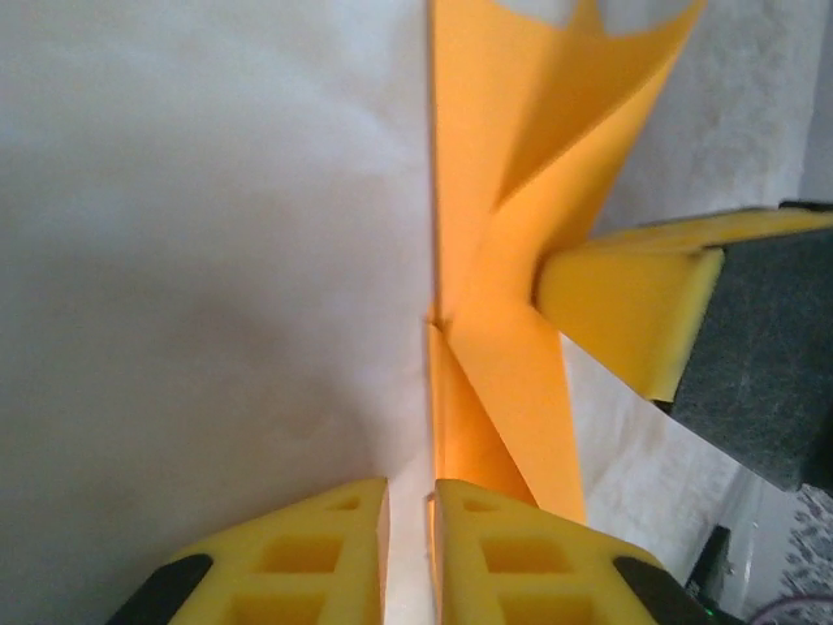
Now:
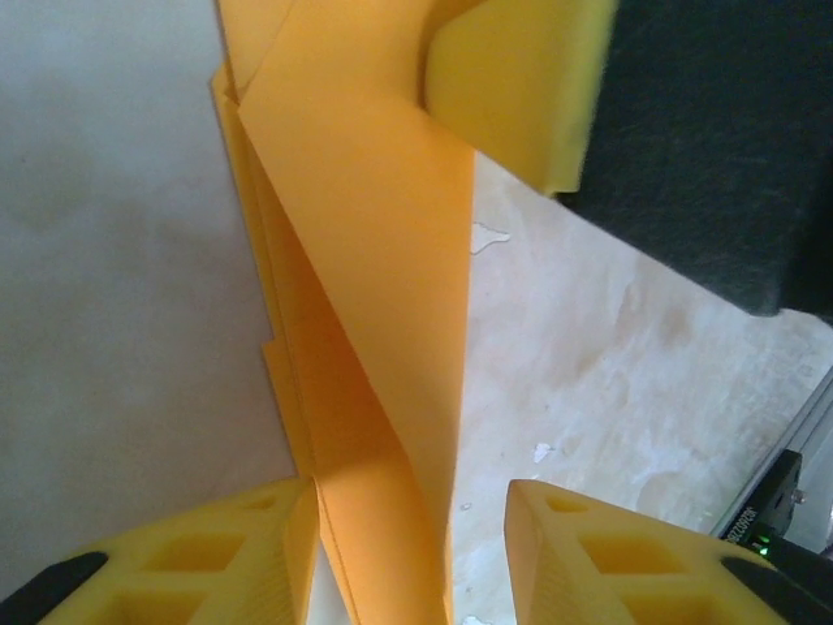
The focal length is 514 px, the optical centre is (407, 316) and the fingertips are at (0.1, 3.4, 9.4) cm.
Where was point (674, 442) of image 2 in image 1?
[650, 529]
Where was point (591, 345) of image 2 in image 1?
[602, 460]
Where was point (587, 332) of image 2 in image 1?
[601, 449]
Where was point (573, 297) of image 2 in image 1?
[595, 425]
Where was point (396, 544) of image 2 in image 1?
out of view
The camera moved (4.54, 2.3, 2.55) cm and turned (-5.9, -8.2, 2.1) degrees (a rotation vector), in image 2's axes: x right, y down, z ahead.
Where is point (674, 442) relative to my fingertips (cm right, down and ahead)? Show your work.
In image 1: (650, 529)
Lens distortion: small
Without the rotation = (650, 529) rotated by (5.9, 8.2, -2.1) degrees = (743, 473)
Shift in x = 743 - 674 = 69 px
Pixels from centre = 743 - 407 = 336 px
Depth = (focal length · move right - pixels from centre · move ahead) / shift = (514 · 4.54 - 336 · 2.55) / 69 = (2333.56 - 856.8) / 69 = 1476.76 / 69 = 21.4 cm
Right of the camera = (x - centre x) · depth / focal length = (674 - 407) · 21.4 / 514 = 11.1 cm
Down from the camera = (y - centre y) · depth / focal length = (442 - 316) · 21.4 / 514 = 5.2 cm
From the fingertips = (right, down, depth) - fingertips = (11.1, 5.2, 21.4) - (0.1, 3.4, 9.4) = (11.0, 1.8, 12.0) cm
Between the fingers? no
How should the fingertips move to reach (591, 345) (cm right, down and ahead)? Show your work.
In image 1: (602, 460)
Lens distortion: small
Without the rotation = (602, 460) rotated by (5.9, 8.2, -2.1) degrees = (690, 403)
Shift in x = 690 - 591 = 99 px
Pixels from centre = 690 - 407 = 283 px
Depth = (focal length · move right - pixels from centre · move ahead) / shift = (514 · 4.54 - 283 · 2.55) / 99 = (2333.56 - 721.65) / 99 = 1611.91 / 99 = 16.3 cm
Right of the camera = (x - centre x) · depth / focal length = (591 - 407) · 16.3 / 514 = 5.8 cm
Down from the camera = (y - centre y) · depth / focal length = (345 - 316) · 16.3 / 514 = 0.9 cm
From the fingertips = (right, down, depth) - fingertips = (5.8, 0.9, 16.3) - (0.1, 3.4, 9.4) = (5.7, -2.5, 6.9) cm
Between the fingers? no
